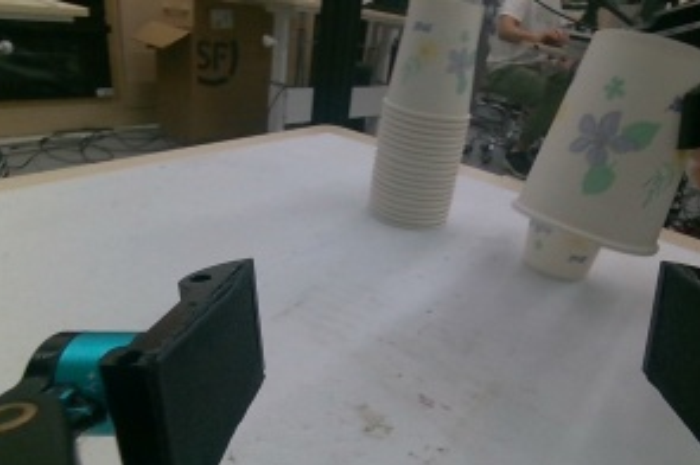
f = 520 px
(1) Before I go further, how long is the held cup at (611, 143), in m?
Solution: around 0.082m
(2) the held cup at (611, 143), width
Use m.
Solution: around 0.053m
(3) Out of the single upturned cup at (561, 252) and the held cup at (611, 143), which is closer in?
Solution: the held cup
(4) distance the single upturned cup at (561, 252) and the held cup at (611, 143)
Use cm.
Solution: around 18.5cm
